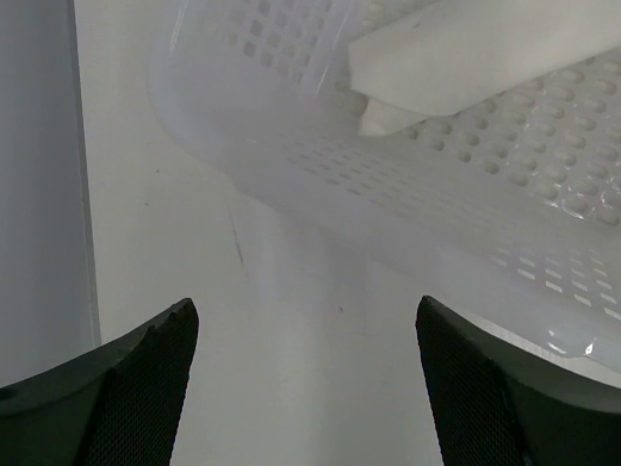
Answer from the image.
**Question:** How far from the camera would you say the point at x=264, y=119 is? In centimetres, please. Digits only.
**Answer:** 23.5

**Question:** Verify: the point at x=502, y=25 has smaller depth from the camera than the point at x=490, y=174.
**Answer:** yep

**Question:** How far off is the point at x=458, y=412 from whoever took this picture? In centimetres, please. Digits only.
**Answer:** 10.7

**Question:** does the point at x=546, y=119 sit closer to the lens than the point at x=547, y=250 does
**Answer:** nope

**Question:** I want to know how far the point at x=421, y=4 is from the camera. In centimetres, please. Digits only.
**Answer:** 25.6

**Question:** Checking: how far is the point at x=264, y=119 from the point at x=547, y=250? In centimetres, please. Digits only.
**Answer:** 14.5

